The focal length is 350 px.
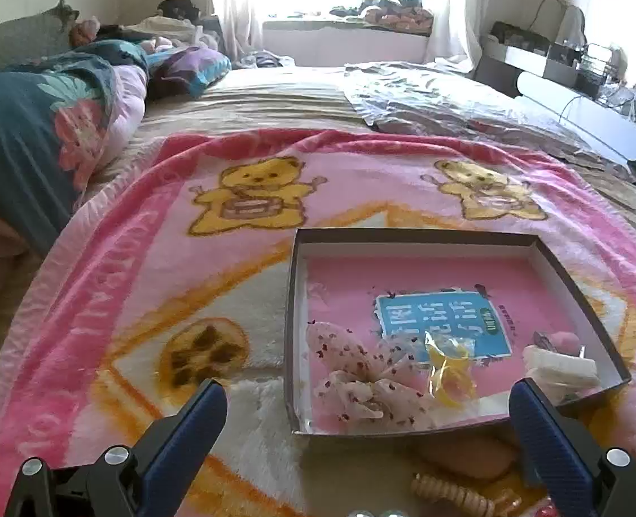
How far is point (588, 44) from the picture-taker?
57.42 inches

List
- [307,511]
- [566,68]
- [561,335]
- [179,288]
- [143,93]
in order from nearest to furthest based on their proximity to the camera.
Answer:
[307,511] → [561,335] → [179,288] → [143,93] → [566,68]

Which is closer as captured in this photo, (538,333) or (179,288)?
(538,333)

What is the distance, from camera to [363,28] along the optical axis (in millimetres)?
2292

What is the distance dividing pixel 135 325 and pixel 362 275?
24.8cm

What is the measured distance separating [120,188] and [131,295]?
24.8 centimetres

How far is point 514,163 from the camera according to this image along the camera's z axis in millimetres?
636

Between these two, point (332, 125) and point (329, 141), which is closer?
point (329, 141)

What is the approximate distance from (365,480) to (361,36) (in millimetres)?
2874

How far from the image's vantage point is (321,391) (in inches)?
8.43

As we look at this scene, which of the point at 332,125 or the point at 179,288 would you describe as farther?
the point at 332,125

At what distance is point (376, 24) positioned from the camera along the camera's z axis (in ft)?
7.438

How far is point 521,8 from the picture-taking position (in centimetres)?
199.1

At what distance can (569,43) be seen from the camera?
1.665m

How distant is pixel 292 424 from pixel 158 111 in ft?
3.434

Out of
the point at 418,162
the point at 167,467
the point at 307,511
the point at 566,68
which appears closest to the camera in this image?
the point at 167,467

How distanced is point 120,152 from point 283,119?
15.74 inches

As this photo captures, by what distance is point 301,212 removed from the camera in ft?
1.538

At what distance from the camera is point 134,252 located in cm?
41.1

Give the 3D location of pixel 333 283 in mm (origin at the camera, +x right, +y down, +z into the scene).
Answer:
(16, 25, 359)

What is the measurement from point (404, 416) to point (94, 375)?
28.7 cm

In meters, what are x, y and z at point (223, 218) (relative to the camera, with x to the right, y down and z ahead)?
(-0.128, -0.055, 0.460)

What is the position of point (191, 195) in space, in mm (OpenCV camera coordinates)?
(-199, -100, 513)
